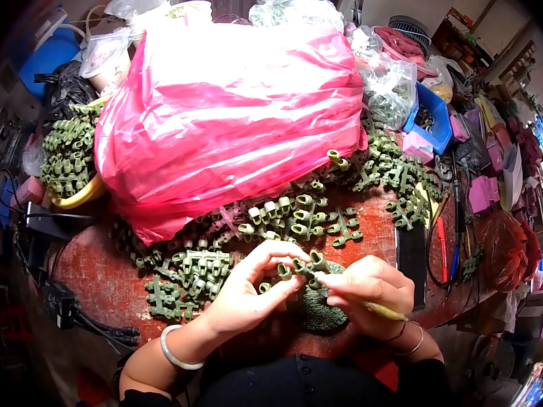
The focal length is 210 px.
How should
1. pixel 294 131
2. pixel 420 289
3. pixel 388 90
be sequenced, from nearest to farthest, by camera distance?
1. pixel 294 131
2. pixel 420 289
3. pixel 388 90

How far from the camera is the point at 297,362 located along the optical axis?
0.717 ft

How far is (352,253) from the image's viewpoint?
1.033 ft

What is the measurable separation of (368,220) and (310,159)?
0.540 feet

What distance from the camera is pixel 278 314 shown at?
0.28m

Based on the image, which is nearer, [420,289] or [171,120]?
[171,120]

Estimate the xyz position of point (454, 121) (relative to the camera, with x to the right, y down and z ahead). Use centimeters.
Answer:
(48.0, -22.9, 36.2)

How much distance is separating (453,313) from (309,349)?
0.35 meters

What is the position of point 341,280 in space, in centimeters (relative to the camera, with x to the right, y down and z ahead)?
(6.0, 6.6, 16.2)

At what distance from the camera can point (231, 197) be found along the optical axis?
0.24 m

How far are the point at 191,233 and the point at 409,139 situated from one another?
462 mm

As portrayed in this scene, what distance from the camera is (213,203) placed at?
0.24 m

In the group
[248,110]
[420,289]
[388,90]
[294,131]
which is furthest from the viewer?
[388,90]

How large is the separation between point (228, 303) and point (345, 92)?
0.993 feet

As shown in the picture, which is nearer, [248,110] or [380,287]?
[380,287]

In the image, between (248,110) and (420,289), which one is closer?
(248,110)

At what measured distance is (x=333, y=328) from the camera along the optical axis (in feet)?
0.89

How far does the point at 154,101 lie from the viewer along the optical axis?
0.16 meters

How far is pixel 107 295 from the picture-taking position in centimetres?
25.7

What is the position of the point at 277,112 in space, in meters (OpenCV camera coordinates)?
(0.006, -0.103, 0.222)

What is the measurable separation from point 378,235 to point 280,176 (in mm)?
209

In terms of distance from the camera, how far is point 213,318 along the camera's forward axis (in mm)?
191

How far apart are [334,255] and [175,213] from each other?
240 millimetres
